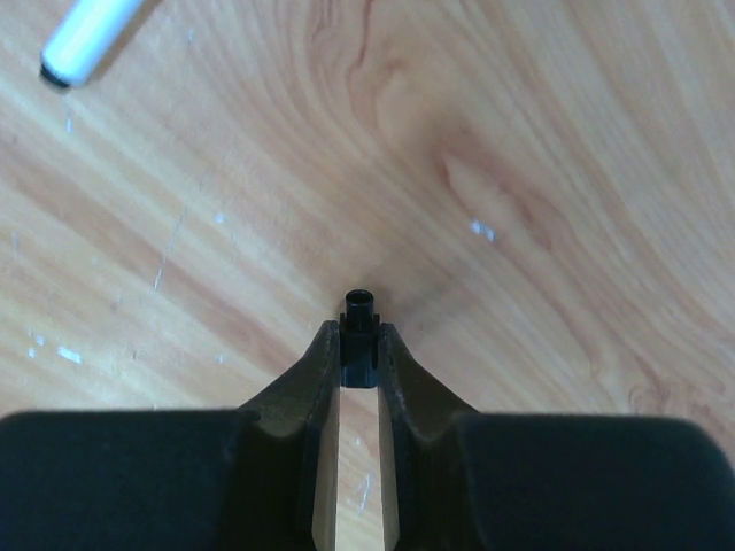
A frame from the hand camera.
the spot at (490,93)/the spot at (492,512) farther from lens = spot at (490,93)
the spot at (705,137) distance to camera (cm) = 12.4
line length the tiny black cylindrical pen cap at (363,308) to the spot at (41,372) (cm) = 12.7
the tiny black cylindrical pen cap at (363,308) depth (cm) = 13.9
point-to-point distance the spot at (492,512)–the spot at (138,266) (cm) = 13.9
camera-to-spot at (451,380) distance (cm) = 17.2
